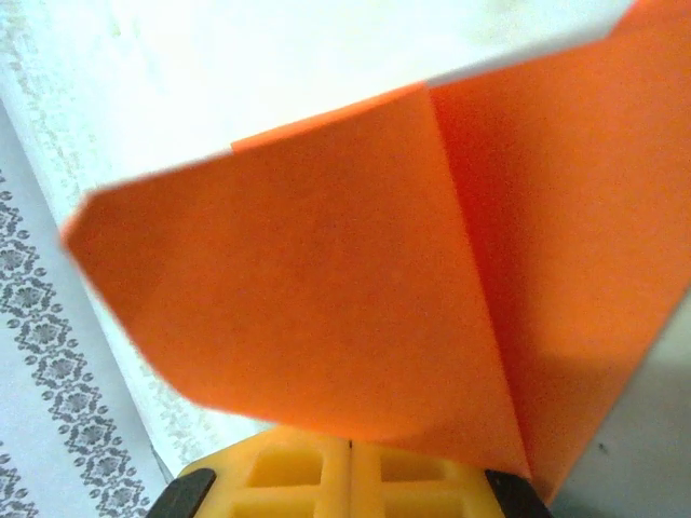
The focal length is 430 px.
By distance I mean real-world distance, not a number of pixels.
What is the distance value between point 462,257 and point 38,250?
741mm

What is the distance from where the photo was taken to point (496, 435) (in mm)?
61

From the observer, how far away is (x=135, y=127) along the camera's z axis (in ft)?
0.500

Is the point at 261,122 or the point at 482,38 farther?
the point at 261,122

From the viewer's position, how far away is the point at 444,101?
52mm

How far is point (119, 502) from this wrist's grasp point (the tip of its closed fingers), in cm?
77.9

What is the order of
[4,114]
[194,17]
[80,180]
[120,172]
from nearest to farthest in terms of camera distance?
[194,17] → [120,172] → [80,180] → [4,114]

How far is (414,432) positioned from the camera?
63 millimetres

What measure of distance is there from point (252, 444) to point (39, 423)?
73.5 centimetres

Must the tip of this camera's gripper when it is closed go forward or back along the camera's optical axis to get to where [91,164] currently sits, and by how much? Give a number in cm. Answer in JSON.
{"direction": "forward", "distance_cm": 14.9}

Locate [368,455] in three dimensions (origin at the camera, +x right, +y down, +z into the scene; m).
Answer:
(0.004, 0.031, 0.068)

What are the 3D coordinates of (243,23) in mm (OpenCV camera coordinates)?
(-19, -45, 79)

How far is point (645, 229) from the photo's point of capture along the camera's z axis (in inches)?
1.57

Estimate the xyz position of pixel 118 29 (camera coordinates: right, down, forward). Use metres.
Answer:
(-0.071, -0.073, 0.131)

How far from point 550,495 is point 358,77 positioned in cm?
6.7

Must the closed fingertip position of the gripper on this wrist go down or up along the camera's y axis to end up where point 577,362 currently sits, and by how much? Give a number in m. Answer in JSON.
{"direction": "up", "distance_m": 0.024}

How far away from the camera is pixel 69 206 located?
39.8cm

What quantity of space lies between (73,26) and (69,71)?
1.68 inches

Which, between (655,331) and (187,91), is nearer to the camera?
(655,331)

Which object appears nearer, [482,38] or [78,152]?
[482,38]

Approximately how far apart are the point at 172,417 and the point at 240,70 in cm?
35.5

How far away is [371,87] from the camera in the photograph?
2.39 inches

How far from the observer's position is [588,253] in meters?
0.043

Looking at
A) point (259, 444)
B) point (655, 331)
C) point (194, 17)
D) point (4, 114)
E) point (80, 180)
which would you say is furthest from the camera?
point (4, 114)

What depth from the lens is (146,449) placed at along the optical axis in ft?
2.308

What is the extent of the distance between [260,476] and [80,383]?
722mm

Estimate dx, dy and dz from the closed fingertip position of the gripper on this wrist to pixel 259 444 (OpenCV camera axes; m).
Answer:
(-0.015, -0.005, -0.022)
